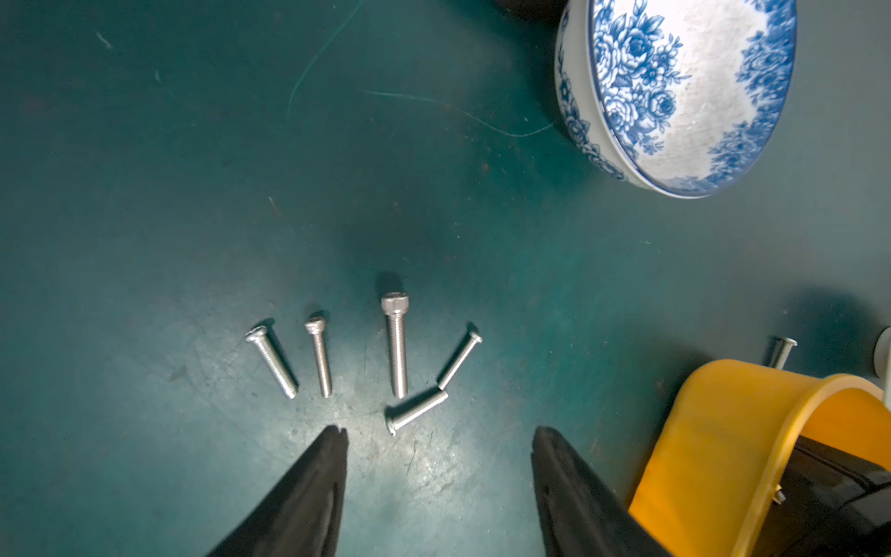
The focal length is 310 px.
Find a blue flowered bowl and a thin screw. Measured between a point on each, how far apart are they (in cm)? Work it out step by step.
Blue flowered bowl: at (673, 74), depth ≈ 16.9 cm
Thin screw: at (474, 339), depth ≈ 16.4 cm
Difference across the image ≈ 17.2 cm
Depth difference = 16.9 - 16.4 = 0.5 cm
Straight-line distance = √(difference across the image² + depth difference²) = √(17.2² + 0.5²) = 17.2 cm
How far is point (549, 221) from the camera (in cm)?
17.5
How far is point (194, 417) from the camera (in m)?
0.131
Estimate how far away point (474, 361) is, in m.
0.167
